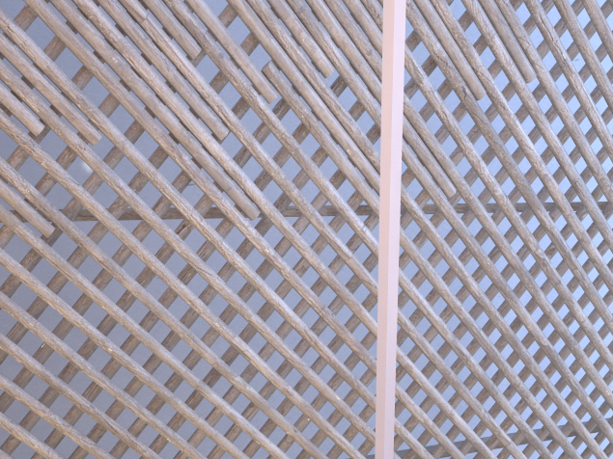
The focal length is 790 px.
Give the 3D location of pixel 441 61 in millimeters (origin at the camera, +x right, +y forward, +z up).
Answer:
(369, 2483, 421)

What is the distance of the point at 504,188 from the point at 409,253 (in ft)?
5.14

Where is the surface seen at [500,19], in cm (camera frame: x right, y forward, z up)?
(54, 255, 53)

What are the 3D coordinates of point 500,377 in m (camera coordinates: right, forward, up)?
(0.66, 2.70, -0.47)

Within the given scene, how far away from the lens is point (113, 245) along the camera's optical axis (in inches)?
132

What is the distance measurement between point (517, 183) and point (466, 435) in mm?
778

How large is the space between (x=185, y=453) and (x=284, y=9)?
3.72 ft

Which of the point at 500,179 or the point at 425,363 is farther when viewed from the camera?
the point at 425,363

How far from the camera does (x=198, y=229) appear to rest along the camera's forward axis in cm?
220

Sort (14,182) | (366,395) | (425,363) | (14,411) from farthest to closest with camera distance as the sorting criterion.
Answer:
(425,363)
(14,411)
(366,395)
(14,182)

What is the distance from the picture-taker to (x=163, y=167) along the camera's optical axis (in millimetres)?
3420

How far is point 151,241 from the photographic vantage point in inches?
134

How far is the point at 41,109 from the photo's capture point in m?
2.04

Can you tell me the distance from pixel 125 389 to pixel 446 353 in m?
1.03

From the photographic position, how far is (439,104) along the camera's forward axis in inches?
97.7

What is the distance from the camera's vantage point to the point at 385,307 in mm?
578

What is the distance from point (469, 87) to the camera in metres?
2.54

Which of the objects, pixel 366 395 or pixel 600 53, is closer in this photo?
pixel 366 395

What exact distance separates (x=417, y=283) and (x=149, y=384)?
0.89m

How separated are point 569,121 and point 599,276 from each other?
1.76 ft

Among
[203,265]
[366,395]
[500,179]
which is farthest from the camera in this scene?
[500,179]

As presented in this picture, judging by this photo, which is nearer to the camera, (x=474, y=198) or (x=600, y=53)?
(x=474, y=198)

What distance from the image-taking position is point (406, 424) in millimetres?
2562
